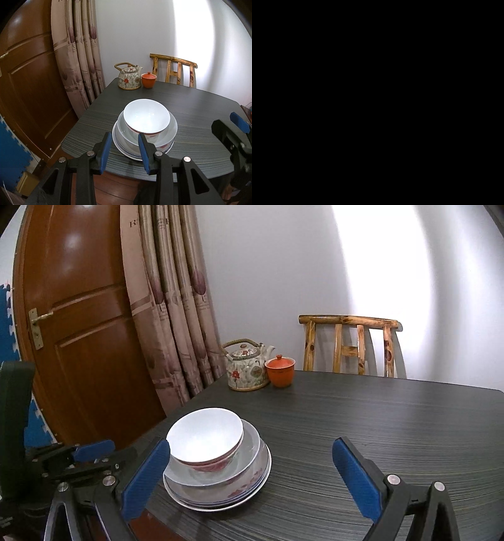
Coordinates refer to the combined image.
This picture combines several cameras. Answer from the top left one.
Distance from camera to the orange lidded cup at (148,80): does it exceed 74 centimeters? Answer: no
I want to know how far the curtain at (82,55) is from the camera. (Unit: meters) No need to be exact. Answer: 0.65 meters.
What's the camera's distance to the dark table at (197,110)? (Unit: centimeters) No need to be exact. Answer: Looks like 37 centimeters.
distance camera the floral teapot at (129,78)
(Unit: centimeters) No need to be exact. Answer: Around 49 centimeters.
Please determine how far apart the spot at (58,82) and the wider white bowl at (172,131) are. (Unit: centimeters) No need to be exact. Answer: 89 centimeters
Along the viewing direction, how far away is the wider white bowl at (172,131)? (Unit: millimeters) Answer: About 208 millimeters from the camera.
